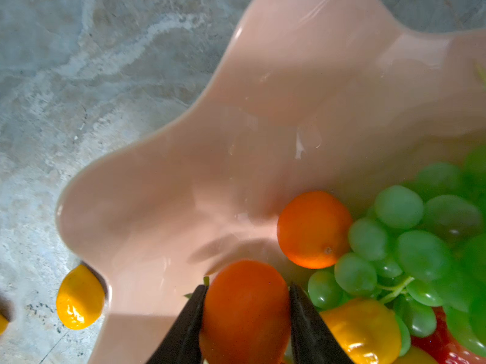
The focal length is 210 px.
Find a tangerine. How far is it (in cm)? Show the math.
Position in the image: (313, 230)
Edge pixels: (287, 257), (342, 203)
Apparent size = √((342 − 287)² + (257 − 203)²) = 77 px
Actual size ≈ 3.9 cm
Depth = focal length × actual size / apparent size = 210 × 3.9 / 77 = 10.6 cm
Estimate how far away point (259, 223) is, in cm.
13.0
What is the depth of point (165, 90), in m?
0.125
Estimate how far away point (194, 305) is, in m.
0.077
